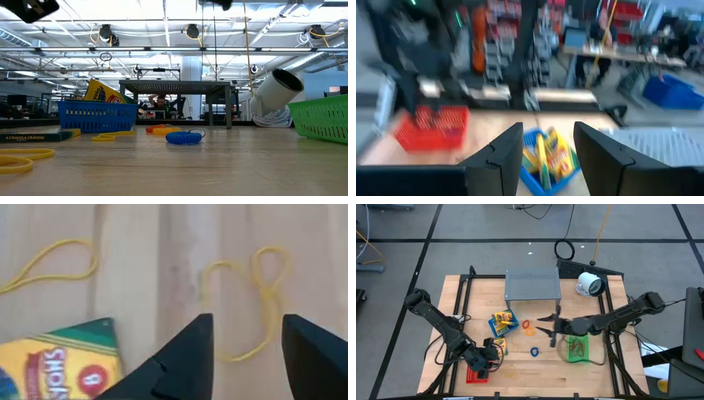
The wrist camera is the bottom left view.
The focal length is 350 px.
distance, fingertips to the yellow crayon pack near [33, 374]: 0.158 meters
